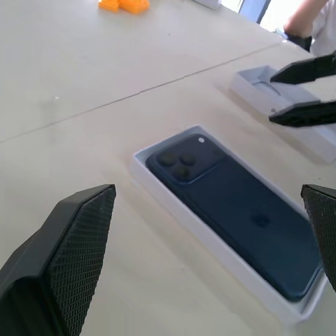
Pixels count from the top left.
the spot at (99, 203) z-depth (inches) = 3
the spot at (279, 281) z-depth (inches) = 7
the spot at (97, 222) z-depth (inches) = 3
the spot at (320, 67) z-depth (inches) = 12
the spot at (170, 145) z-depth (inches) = 10
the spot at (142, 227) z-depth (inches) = 8
